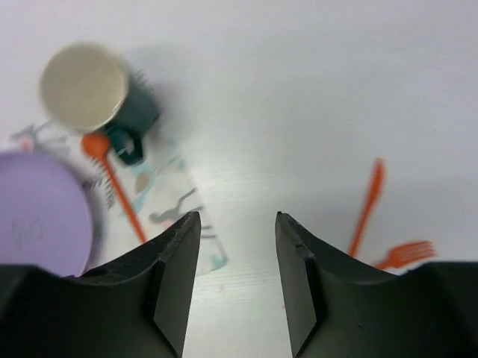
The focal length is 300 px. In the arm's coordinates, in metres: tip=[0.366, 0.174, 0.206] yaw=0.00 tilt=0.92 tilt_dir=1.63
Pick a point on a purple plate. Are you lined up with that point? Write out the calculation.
Purple plate: pixel (45, 215)
Where the gripper would land, going straight down: (251, 205)
Error right in the picture ~ -0.256 m
Error up in the picture ~ -0.014 m
Picture right, in the arm's axes = (cos(yaw), sin(yaw)) = (cos(0.00), sin(0.00)) = (1.000, 0.000)
Picture up, in the arm's axes = (-sin(yaw), cos(yaw)) = (0.000, 1.000)
Move = error right * picture right + error up * picture up = -0.256 * (1.000, 0.000) + (-0.014) * (0.000, 1.000) = (-0.256, -0.014) m
Goal = tip + move = (0.366, 0.174) + (-0.256, -0.014) = (0.110, 0.160) m
Length of the move = sqrt((-0.256)**2 + (-0.014)**2) = 0.256 m
Lined up (within 0.02 m)? 0.256 >= 0.02, so no
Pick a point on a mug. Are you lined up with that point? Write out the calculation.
Mug: pixel (90, 91)
Where the gripper would land, going straight down: (251, 205)
Error right in the picture ~ -0.139 m
Error up in the picture ~ 0.105 m
Picture right, in the arm's axes = (cos(yaw), sin(yaw)) = (cos(0.00), sin(0.00)) = (1.000, 0.000)
Picture up, in the arm's axes = (-sin(yaw), cos(yaw)) = (0.000, 1.000)
Move = error right * picture right + error up * picture up = -0.139 * (1.000, 0.000) + 0.105 * (0.000, 1.000) = (-0.139, 0.105) m
Goal = tip + move = (0.366, 0.174) + (-0.139, 0.105) = (0.227, 0.279) m
Length of the move = sqrt((-0.139)**2 + 0.105**2) = 0.174 m
Lined up (within 0.02 m)? 0.174 >= 0.02, so no
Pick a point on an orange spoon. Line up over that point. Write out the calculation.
Orange spoon: pixel (95, 145)
Where the gripper would land, going straight down: (251, 205)
Error right in the picture ~ -0.190 m
Error up in the picture ~ 0.074 m
Picture right, in the arm's axes = (cos(yaw), sin(yaw)) = (cos(0.00), sin(0.00)) = (1.000, 0.000)
Picture up, in the arm's axes = (-sin(yaw), cos(yaw)) = (0.000, 1.000)
Move = error right * picture right + error up * picture up = -0.190 * (1.000, 0.000) + 0.074 * (0.000, 1.000) = (-0.190, 0.074) m
Goal = tip + move = (0.366, 0.174) + (-0.190, 0.074) = (0.176, 0.248) m
Length of the move = sqrt((-0.190)**2 + 0.074**2) = 0.204 m
Lined up before the move (within 0.02 m)? 0.204 >= 0.02, so no
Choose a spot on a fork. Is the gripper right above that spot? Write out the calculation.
Fork: pixel (405, 253)
Where the gripper would land, going straight down: (251, 205)
Error right in the picture ~ 0.177 m
Error up in the picture ~ -0.056 m
Picture right, in the arm's axes = (cos(yaw), sin(yaw)) = (cos(0.00), sin(0.00)) = (1.000, 0.000)
Picture up, in the arm's axes = (-sin(yaw), cos(yaw)) = (0.000, 1.000)
Move = error right * picture right + error up * picture up = 0.177 * (1.000, 0.000) + (-0.056) * (0.000, 1.000) = (0.177, -0.056) m
Goal = tip + move = (0.366, 0.174) + (0.177, -0.056) = (0.543, 0.118) m
Length of the move = sqrt(0.177**2 + (-0.056)**2) = 0.186 m
Lined up (within 0.02 m)? 0.186 >= 0.02, so no
